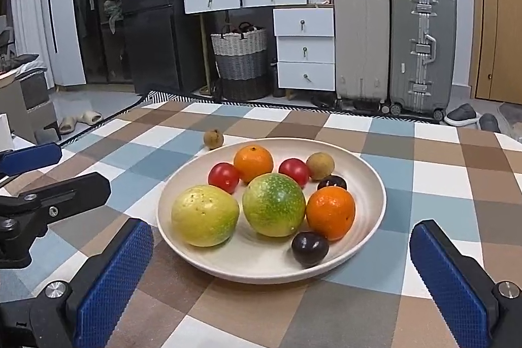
the yellow guava at [205, 216] aperture needed = 5 cm
distance between the green guava at [273, 204] and the yellow guava at [205, 216] = 5 cm
sensor-to-yellow guava at [205, 216] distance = 21 cm
the green guava at [273, 204] range from camera = 22 cm
